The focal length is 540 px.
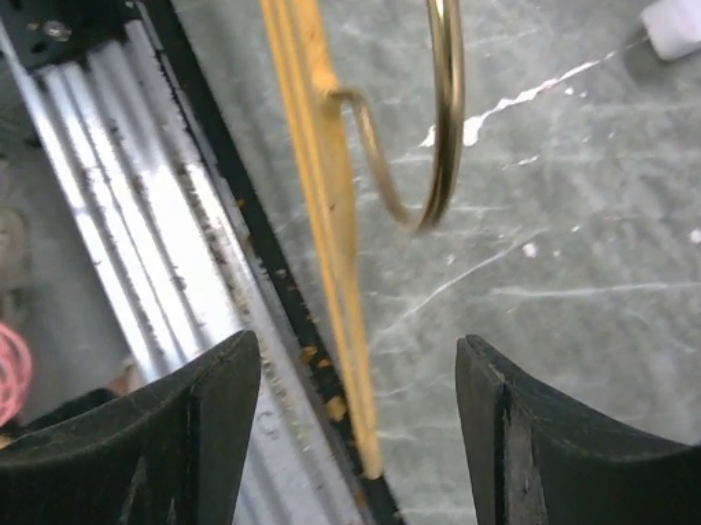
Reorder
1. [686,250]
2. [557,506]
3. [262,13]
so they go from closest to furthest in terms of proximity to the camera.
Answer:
[557,506] → [686,250] → [262,13]

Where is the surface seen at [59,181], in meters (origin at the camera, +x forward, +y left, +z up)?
(0.351, 0.184, 0.051)

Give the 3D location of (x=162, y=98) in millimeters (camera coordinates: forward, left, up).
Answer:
(347, 118, 103)

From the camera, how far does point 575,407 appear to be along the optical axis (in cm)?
8.9

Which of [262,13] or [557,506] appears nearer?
[557,506]

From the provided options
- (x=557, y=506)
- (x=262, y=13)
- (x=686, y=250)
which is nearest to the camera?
(x=557, y=506)

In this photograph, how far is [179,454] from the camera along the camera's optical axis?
0.09 m

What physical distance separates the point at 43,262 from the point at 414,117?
0.99m

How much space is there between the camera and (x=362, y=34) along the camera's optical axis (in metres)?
0.33

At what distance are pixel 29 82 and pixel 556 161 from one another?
333 mm

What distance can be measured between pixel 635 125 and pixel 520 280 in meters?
0.11

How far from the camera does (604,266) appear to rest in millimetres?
306

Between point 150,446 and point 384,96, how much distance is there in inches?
11.14

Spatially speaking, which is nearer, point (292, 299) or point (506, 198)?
point (506, 198)

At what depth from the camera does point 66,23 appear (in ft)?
1.14

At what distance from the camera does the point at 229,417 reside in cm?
12.2

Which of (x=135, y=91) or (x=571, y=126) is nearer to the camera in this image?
(x=571, y=126)

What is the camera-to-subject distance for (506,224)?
0.31 metres

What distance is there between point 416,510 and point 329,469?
57 millimetres

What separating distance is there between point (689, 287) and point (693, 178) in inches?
2.47

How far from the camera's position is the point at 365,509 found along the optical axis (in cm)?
32.2

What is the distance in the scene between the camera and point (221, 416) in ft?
0.38

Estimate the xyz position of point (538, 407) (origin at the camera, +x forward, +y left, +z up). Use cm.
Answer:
(8.8, -3.2, -2.4)
